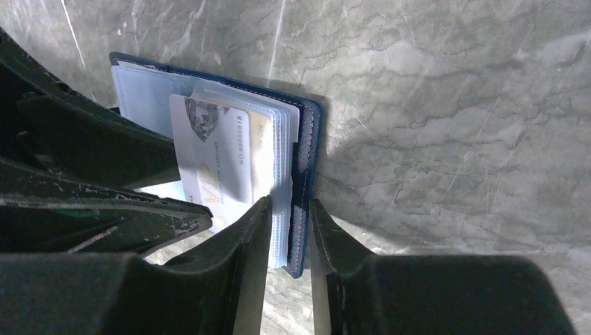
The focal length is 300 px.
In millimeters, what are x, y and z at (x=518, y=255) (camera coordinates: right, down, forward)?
(78, 32, 108)

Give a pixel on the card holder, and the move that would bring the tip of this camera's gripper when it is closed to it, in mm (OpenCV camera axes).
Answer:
(306, 132), offset (8, -34, -12)

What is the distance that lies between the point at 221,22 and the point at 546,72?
13.2 centimetres

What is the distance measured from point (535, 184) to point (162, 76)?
18.6 centimetres

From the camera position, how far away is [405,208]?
0.416 feet

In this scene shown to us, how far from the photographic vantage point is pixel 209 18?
0.149m

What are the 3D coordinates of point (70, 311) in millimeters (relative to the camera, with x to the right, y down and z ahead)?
(-23, 14, 30)

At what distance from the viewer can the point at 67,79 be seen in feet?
0.892

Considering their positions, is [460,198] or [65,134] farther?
[65,134]

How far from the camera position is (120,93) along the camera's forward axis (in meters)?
0.204

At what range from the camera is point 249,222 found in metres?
0.106

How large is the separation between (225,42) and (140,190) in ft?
0.386

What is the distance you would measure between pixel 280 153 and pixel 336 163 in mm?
26

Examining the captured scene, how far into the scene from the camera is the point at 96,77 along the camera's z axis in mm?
239

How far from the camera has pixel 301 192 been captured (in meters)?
0.149

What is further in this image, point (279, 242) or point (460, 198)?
point (279, 242)

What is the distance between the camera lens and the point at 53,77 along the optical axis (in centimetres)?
15.2

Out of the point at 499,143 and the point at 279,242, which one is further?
the point at 279,242
